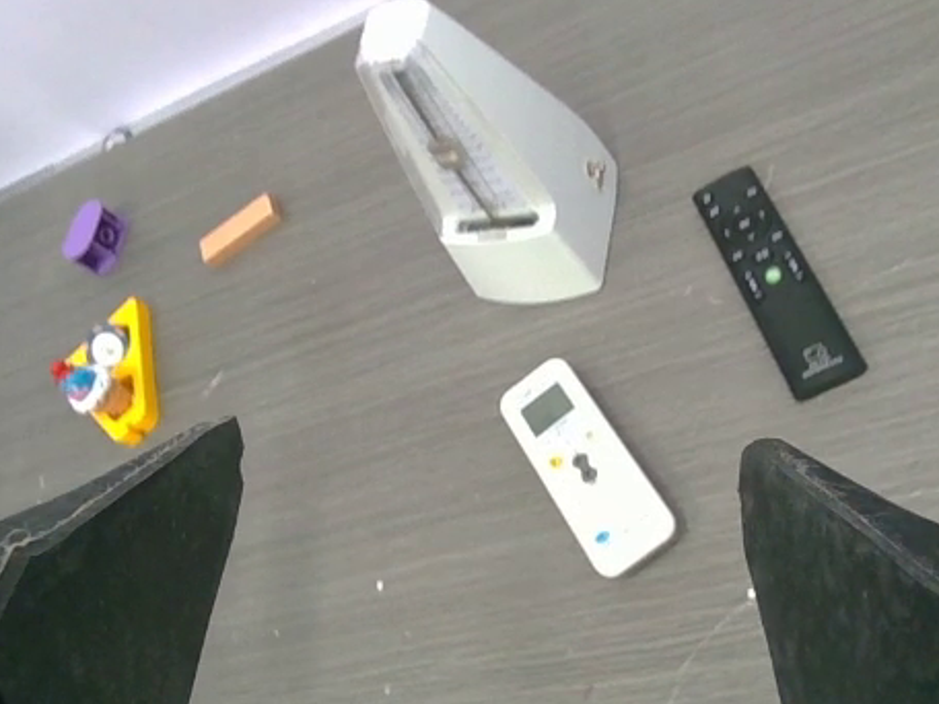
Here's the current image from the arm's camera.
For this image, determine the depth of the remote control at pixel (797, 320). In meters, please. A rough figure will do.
0.48 m or so.

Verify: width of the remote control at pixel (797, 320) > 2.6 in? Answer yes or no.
No

